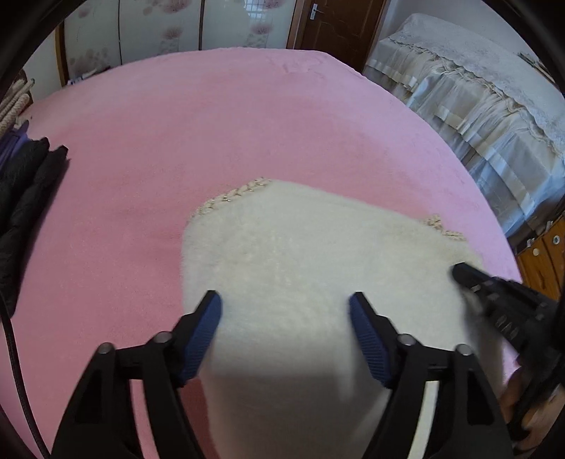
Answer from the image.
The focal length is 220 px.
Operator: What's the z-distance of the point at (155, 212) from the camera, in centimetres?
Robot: The depth is 18.3 centimetres.
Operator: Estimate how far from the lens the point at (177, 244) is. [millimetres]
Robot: The camera is 165 millimetres from the point at (177, 244).
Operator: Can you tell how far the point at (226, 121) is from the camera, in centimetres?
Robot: 28.3 centimetres from the camera.
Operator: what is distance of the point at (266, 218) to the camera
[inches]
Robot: Depth: 6.6 inches.
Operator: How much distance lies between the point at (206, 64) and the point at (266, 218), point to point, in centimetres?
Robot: Best guess: 68.4 centimetres.
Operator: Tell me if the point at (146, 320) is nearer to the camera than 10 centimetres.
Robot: no
